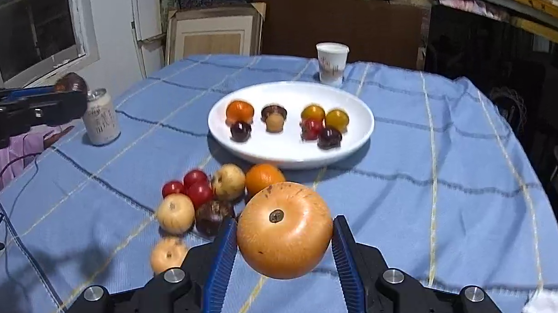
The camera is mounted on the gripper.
From the camera's view, which of right or left makes the statement 'the large orange-tan fruit located at (284, 225) lies to the ___ of the red tomato located at (198, 192)' untrue?

left

If the red tomato located at (198, 192) were spun around to face directly away from the large orange-tan fruit located at (284, 225), which side of the picture would it be facing, left or right?

left

If someone denied that the large orange-tan fruit located at (284, 225) is nearer the camera than the orange located at (261, 176), would they be right or wrong?

wrong

